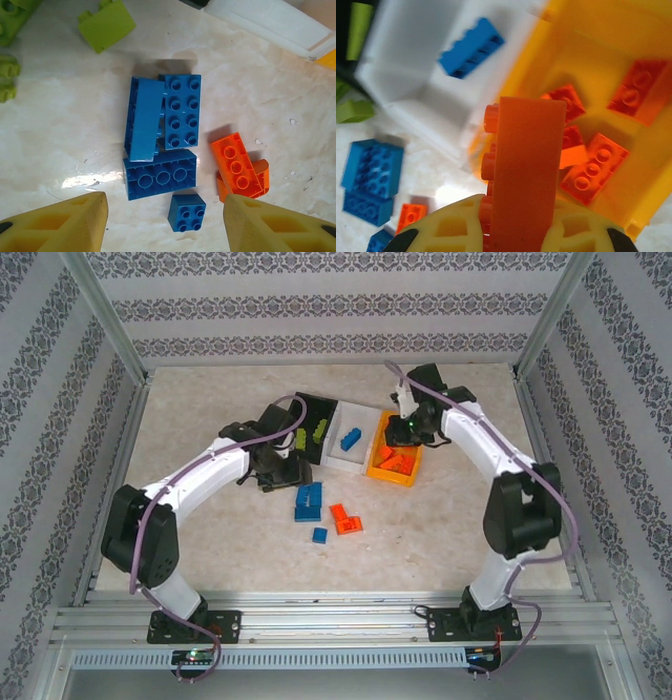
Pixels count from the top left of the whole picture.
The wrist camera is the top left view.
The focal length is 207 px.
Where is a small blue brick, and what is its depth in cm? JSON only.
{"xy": [187, 212], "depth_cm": 20.6}
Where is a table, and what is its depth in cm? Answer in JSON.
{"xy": [63, 136], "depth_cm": 16.8}
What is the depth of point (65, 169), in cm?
17.6
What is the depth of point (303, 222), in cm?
6.5
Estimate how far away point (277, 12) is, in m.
0.15
